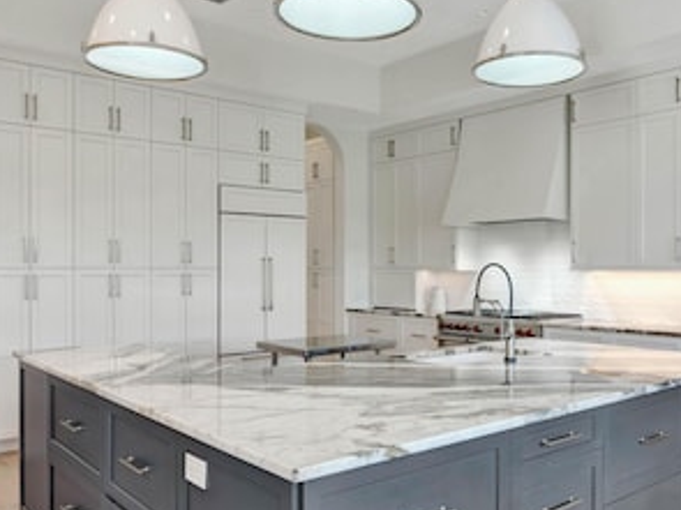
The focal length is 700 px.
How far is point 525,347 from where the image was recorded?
341 centimetres

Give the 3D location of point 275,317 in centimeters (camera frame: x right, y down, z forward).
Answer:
(-56, 57, 643)

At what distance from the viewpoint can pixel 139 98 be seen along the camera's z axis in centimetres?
566

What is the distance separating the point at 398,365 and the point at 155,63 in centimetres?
179

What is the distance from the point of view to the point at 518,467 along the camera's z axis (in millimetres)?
2009

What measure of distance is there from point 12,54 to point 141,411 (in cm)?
386

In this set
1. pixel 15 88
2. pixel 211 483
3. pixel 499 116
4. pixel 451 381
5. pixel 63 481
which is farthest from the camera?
pixel 499 116

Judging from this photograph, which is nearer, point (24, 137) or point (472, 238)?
point (24, 137)

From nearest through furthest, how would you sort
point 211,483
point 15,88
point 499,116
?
point 211,483 → point 15,88 → point 499,116

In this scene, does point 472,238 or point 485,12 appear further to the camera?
point 472,238

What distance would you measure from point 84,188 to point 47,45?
1011mm

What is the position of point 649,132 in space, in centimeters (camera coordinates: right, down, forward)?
(224, -88, 494)

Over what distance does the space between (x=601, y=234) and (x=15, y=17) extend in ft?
14.4

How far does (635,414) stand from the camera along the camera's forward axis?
96.2 inches

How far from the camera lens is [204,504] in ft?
6.10

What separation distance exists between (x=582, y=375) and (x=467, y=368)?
451 mm

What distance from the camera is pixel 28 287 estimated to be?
511 centimetres

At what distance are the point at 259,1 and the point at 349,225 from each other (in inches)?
112

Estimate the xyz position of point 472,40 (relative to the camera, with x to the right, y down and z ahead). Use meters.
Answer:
(1.11, -1.77, 5.82)

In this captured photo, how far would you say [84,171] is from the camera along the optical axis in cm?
539

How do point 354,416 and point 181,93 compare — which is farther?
point 181,93

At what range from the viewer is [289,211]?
6497mm

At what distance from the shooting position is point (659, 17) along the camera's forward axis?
14.5ft
